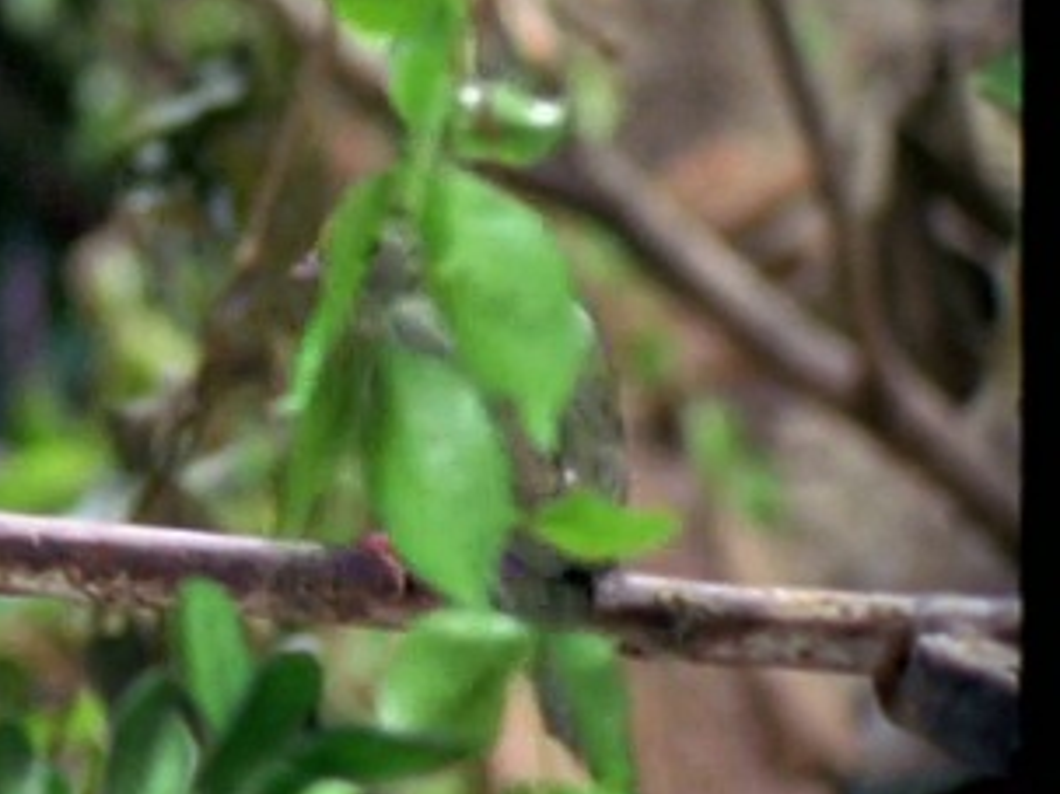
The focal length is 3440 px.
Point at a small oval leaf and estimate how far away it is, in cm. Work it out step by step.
Location: (439, 473)
Opposite edges: (407, 348), (474, 606)
Apparent size = √((474 - 407)² + (606 - 348)²) = 267 px
Real size ≈ 4.8 cm
Distance from the camera = focal length · real size / apparent size = 3440 · 4.8 / 267 = 61.8 cm
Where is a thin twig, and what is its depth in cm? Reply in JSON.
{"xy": [141, 564], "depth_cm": 63.7}
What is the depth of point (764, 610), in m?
0.701
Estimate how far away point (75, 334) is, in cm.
105.0
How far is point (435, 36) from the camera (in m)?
0.647
